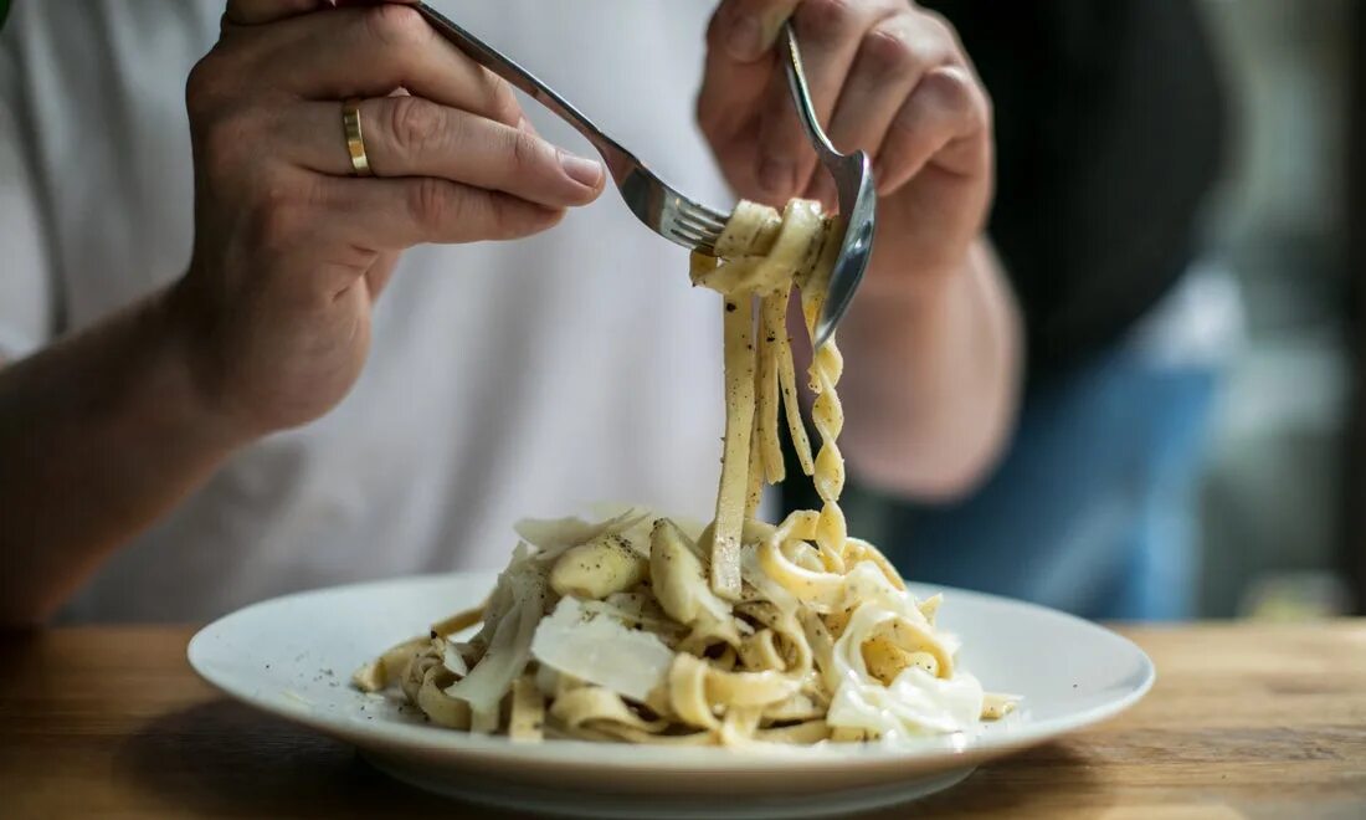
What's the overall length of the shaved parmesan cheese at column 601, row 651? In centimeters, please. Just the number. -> 4.1
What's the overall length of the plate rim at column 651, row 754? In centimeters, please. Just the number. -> 25.0
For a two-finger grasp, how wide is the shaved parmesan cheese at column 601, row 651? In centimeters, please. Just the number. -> 2.0
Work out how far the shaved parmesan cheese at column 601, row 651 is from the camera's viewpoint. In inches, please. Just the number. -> 24.8
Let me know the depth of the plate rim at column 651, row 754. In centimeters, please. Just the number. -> 55.9
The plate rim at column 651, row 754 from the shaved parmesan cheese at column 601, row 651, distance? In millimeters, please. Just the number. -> 75
